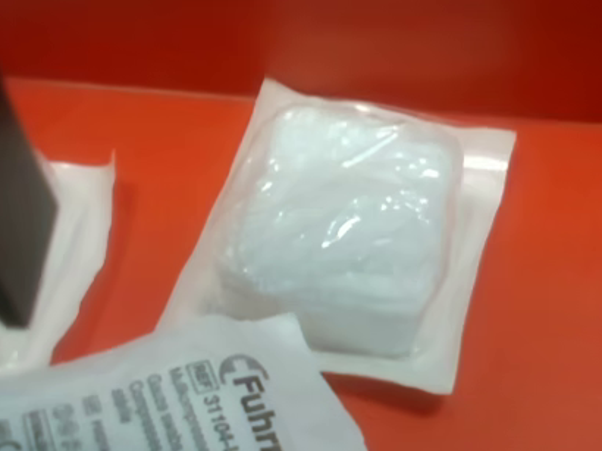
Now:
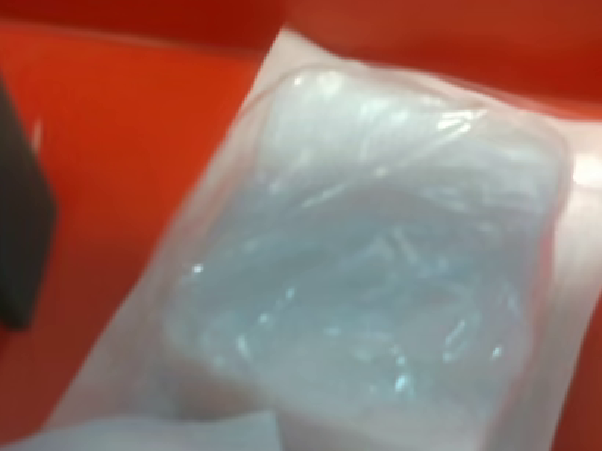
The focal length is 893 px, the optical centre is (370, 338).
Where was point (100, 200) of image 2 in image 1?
[157, 202]
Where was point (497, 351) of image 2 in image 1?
[424, 264]
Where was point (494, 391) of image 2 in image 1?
[425, 288]
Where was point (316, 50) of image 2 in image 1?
[290, 92]
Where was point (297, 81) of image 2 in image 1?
[288, 114]
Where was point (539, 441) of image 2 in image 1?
[456, 323]
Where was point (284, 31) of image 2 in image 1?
[266, 81]
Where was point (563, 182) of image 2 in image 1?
[457, 165]
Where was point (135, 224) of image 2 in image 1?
[183, 215]
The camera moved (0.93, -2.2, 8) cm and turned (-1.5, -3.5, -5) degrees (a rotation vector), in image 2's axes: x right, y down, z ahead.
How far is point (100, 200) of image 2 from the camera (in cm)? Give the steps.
In image 1: (157, 202)
Lens distortion: small
Corrected for the turn = (157, 202) rotated by (1.5, 3.5, 5) degrees = (227, 164)
Disparity in x = 227 − 100 = 127 px
Pixels from centre = 227 − 370 = -143 px
Depth = (focal length × move right − pixels from centre × move ahead) ÷ disparity = (893 × 0.93 − (-143) × 8) ÷ 127 = (830.49 − (-1144)) ÷ 127 = 1974.49 ÷ 127 = 15.5 cm
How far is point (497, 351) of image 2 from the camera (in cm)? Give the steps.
In image 1: (424, 264)
Lens distortion: small
Corrected for the turn = (424, 264) rotated by (1.5, 3.5, 5) degrees = (486, 247)
Disparity in y = 247 − 351 = -104 px
Pixels from centre = 247 − 338 = -91 px
Depth = (focal length × move down − pixels from centre × move ahead) ÷ disparity = (893 × (-2.2) − (-91) × 8) ÷ (-104) = (-1964.6 − (-728)) ÷ (-104) = -1236.6 ÷ (-104) = 11.9 cm
